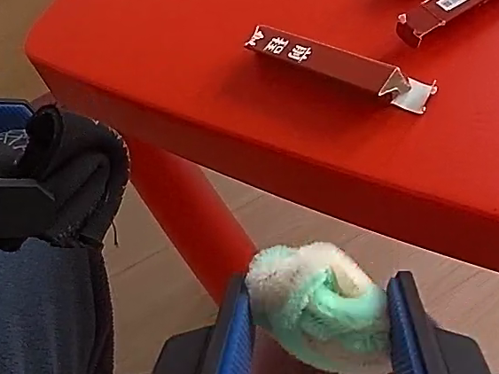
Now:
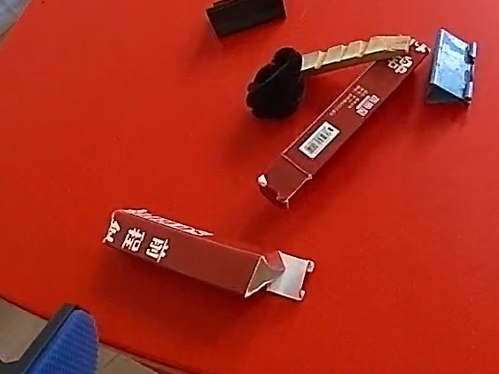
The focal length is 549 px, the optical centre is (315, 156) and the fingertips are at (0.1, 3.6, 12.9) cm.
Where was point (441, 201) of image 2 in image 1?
out of view
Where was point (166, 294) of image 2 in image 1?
[293, 101]
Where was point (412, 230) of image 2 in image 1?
out of view
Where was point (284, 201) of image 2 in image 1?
[418, 37]
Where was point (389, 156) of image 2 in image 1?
out of view
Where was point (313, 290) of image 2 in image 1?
[433, 109]
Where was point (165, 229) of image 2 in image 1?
[307, 41]
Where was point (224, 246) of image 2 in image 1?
[363, 58]
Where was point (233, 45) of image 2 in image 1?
out of view
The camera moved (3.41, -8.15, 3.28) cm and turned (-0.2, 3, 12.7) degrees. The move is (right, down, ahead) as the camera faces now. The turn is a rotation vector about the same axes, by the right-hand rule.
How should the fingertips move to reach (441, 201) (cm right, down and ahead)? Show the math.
In image 1: out of view, so can't triangulate
Depth by eye ≈ 21.1 cm
Right of the camera ≈ 5.0 cm
Down from the camera ≈ 1.8 cm
Offset = (right, down, depth) - fingertips = (5.0, 1.8, 21.1) - (0.1, 3.6, 12.9) = (4.9, -1.8, 8.2) cm
Between the fingers? no
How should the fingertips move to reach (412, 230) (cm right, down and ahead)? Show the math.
In image 1: out of view, so can't triangulate
Depth by eye ≈ 20.8 cm
Right of the camera ≈ 3.8 cm
Down from the camera ≈ 2.9 cm
Offset = (right, down, depth) - fingertips = (3.8, 2.9, 20.8) - (0.1, 3.6, 12.9) = (3.7, -0.7, 7.9) cm
Between the fingers? no
